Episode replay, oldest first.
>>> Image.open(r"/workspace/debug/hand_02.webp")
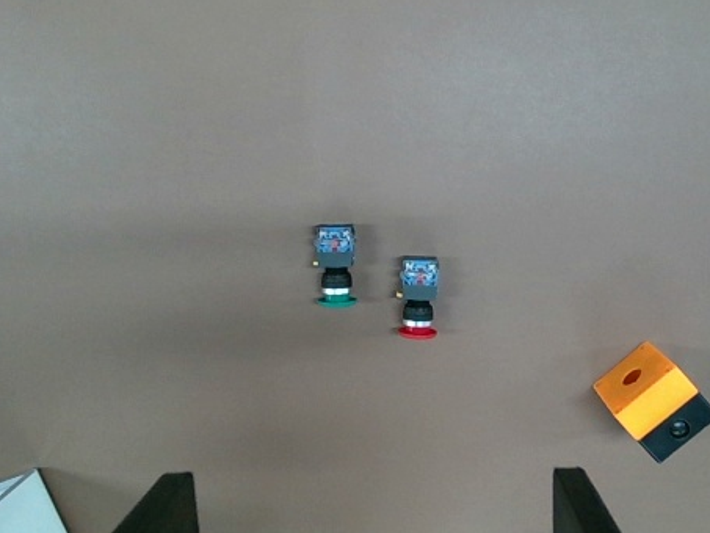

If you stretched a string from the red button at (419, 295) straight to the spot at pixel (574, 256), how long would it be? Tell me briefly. Straight line: 15.8 cm.
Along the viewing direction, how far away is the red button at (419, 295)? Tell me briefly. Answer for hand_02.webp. It's about 57.3 cm away.
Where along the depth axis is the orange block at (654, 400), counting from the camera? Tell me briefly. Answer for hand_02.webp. It's about 51.9 cm away.
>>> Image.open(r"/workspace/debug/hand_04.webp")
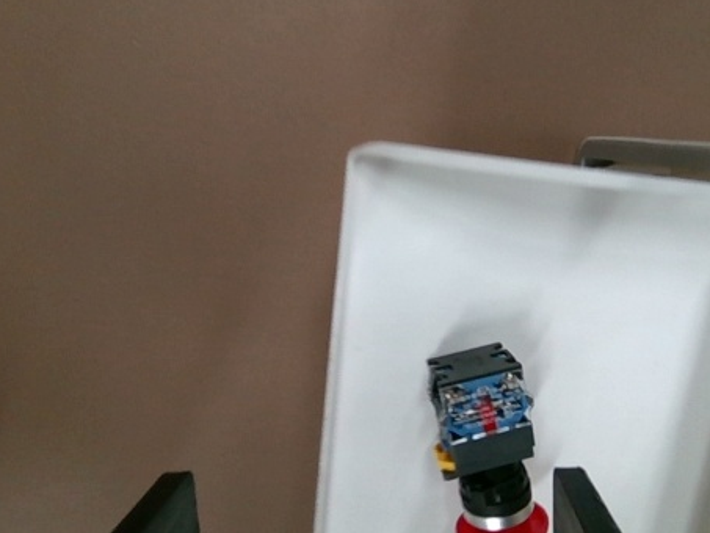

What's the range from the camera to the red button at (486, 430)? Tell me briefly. 23.5 cm, roughly.
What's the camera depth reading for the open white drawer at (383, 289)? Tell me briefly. Depth: 24.4 cm.
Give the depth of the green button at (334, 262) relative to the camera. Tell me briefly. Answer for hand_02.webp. Roughly 57.7 cm from the viewpoint.
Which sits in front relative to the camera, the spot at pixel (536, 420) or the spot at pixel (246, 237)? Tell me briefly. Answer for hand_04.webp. The spot at pixel (536, 420), I think.
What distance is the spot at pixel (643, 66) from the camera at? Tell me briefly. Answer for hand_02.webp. Depth: 53.5 cm.
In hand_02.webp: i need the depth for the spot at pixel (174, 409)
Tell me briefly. 65.0 cm, roughly.
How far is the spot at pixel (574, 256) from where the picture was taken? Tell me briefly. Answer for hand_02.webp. About 57.7 cm.
